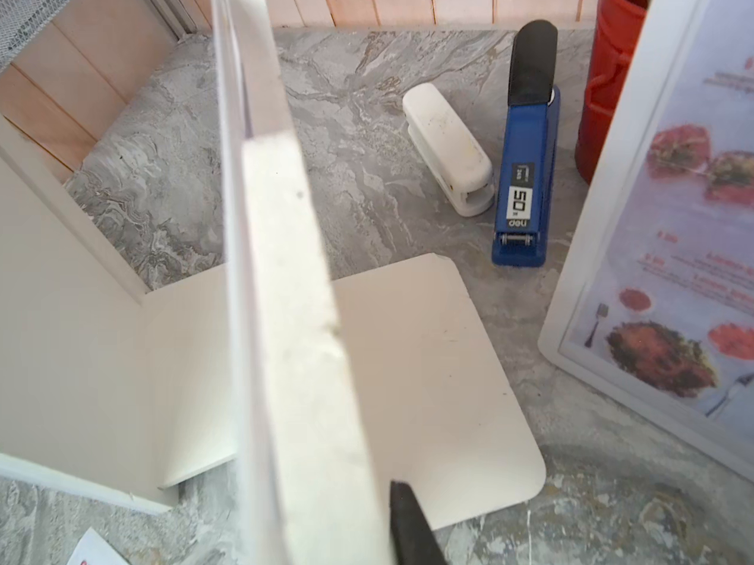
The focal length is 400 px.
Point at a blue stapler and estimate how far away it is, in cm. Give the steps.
Location: (535, 99)
Edge pixels: (517, 266), (540, 20)
Apparent size = √((540 - 517)² + (266 - 20)²) = 247 px
Physical size ≈ 15.6 cm
Distance = focal length · physical size / apparent size = 400 · 15.6 / 247 = 25.3 cm
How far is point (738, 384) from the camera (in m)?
0.159
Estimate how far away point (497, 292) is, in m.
0.261
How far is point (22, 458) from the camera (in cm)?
16.6
